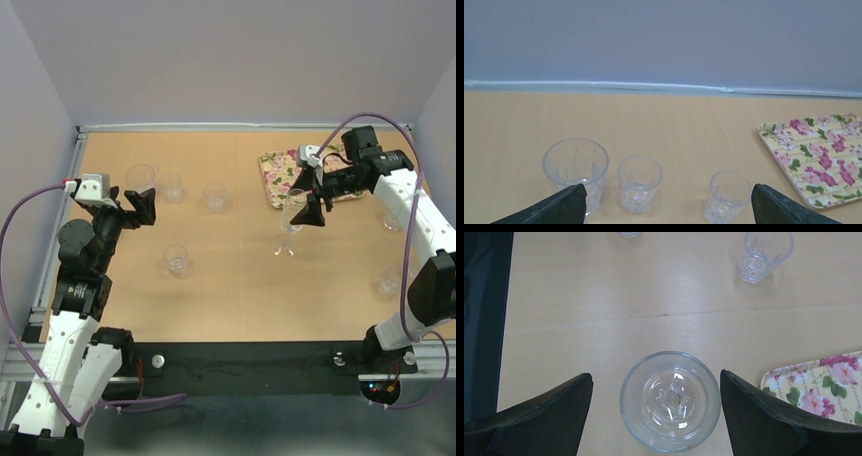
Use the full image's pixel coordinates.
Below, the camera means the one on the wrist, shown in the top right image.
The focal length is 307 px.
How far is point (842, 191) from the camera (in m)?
0.579
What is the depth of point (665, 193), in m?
0.502
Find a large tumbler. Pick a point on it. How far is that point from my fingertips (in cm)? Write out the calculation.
Where the fingertips would meet: at (668, 189), depth ~ 14.9 cm
Large tumbler: at (575, 169), depth ~ 46.8 cm
Ahead = object depth - fingertip depth = 46.8 - 14.9 = 31.9 cm
Right of the fingertips ~ -15.5 cm
Down from the fingertips ~ 0.4 cm
Distance = sqrt(ahead**2 + right**2 + down**2) = sqrt(31.9**2 + (-15.5)**2 + 0.4**2) = 35.5 cm
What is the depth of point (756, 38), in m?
0.658
